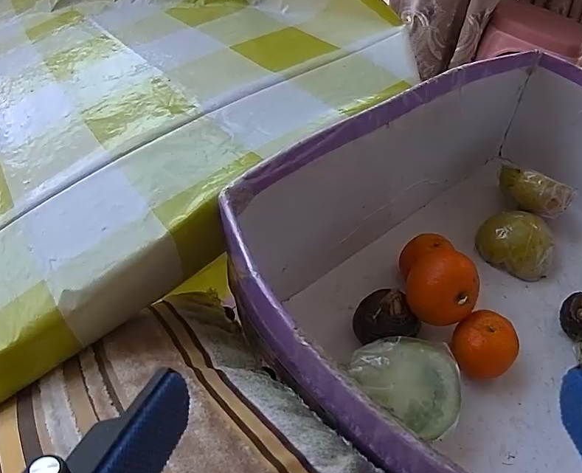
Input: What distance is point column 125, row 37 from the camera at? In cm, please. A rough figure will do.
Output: around 32 cm
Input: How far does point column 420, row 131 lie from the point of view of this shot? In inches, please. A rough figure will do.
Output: around 11 in
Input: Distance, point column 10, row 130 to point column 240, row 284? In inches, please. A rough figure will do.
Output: around 8 in
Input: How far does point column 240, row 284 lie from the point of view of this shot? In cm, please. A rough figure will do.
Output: around 17 cm
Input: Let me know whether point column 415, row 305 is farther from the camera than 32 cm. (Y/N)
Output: N
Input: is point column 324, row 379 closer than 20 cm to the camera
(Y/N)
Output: Y
